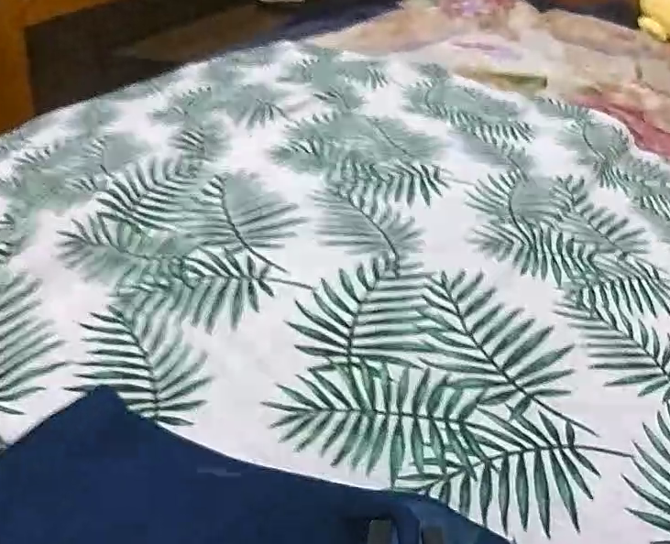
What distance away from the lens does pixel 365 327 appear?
0.320 meters

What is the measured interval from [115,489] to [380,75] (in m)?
0.628

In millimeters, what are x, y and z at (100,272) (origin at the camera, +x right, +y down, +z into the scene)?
(-153, -5, 347)

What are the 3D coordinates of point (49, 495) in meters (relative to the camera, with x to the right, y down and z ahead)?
(-0.122, 0.085, 0.200)

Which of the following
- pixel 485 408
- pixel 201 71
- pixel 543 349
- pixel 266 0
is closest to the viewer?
pixel 485 408

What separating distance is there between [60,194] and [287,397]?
11.74 inches

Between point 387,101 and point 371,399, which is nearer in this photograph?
point 371,399

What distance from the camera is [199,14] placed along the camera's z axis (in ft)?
4.775

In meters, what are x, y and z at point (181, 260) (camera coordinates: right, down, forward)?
(-0.101, -0.010, 0.362)

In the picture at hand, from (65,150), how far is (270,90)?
0.822 ft

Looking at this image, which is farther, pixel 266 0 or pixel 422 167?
pixel 266 0

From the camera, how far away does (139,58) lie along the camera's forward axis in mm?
1204

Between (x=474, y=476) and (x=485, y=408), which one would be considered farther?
(x=485, y=408)

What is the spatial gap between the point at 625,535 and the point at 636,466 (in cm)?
4.4

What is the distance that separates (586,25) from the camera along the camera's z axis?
1188mm

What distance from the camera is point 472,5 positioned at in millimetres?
1252

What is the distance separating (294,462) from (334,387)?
50mm

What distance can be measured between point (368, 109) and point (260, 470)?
0.477 meters

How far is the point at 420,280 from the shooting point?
0.358 m

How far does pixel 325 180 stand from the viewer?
18.19 inches

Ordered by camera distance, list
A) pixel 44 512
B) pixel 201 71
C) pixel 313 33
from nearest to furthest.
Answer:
pixel 44 512
pixel 201 71
pixel 313 33

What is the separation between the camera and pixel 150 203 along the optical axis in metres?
0.415

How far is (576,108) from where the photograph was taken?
669mm
